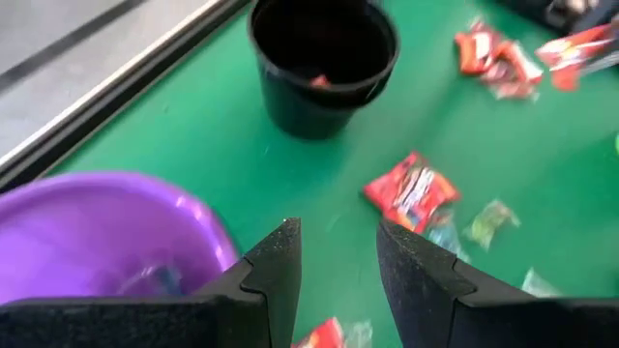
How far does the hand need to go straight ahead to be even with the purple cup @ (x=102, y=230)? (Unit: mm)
About 100 mm, forward only.
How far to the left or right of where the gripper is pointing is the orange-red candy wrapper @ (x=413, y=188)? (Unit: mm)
It's 103 mm to the right.
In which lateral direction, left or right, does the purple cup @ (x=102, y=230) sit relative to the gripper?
Left!
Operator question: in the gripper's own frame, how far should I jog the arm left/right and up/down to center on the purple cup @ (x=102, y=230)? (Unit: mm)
It's 162 mm to the left and 57 mm down in the gripper's frame.
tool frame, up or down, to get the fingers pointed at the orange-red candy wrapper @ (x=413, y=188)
It's down.
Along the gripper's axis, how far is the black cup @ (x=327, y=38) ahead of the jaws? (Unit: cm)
31.2 cm forward.
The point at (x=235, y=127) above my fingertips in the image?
Yes.
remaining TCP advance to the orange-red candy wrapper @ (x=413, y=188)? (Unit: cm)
It's 23.0 cm.
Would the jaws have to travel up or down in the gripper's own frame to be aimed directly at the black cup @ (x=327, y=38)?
To aim directly at the black cup @ (x=327, y=38), the end effector must shift, in its own frame, up.
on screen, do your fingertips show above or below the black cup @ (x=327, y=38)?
In the photo, the fingertips are below the black cup @ (x=327, y=38).
